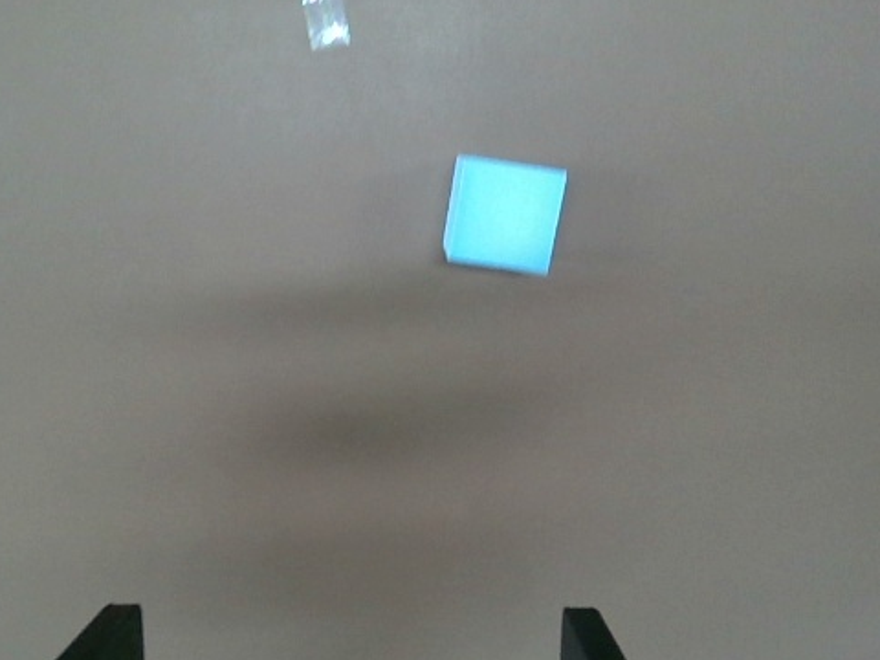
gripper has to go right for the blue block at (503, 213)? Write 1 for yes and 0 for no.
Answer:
1
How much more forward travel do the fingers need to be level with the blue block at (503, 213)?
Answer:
Approx. 0.291 meters.
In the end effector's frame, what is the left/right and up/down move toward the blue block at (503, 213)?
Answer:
0.074 meters to the right and 0.124 meters up.
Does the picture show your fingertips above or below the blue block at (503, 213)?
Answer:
Below.
